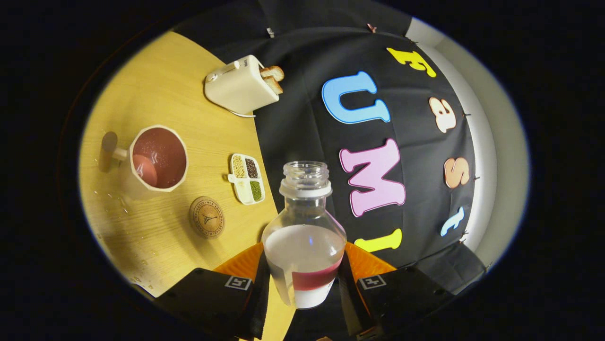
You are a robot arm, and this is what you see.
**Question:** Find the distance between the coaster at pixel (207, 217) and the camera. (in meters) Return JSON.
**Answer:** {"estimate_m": 0.232}

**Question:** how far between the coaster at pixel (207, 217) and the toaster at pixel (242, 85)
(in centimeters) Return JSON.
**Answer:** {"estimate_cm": 35.0}

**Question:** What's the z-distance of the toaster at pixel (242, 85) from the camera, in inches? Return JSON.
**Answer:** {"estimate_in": 11.6}

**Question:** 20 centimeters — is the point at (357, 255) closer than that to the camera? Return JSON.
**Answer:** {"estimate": true}

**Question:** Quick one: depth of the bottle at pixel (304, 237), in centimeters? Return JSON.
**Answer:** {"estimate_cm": 9.2}

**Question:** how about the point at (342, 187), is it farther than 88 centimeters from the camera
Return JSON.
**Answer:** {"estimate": false}

